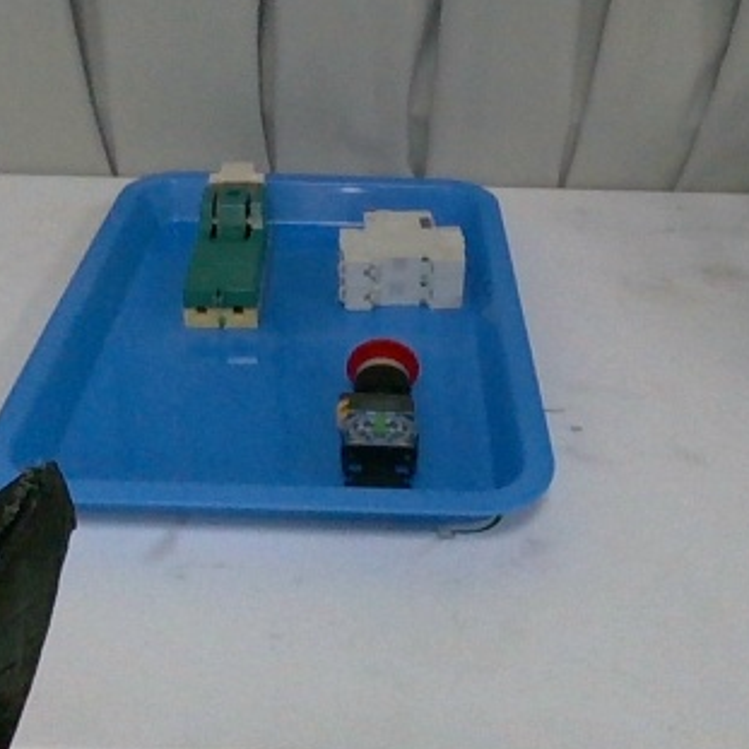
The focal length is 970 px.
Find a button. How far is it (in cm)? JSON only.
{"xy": [379, 408], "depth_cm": 46.0}
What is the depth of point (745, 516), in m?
0.452
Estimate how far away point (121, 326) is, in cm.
57.1
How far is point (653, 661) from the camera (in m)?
0.382
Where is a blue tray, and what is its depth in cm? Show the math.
Pixel: (126, 381)
Opposite edges: (45, 334), (533, 357)
Size in the image = √((533 − 45)² + (357 − 334)²) = 489 px
Real size ≈ 25.7 cm
Depth = focal length × real size / size in the image = 970 × 25.7 / 489 = 51.0 cm
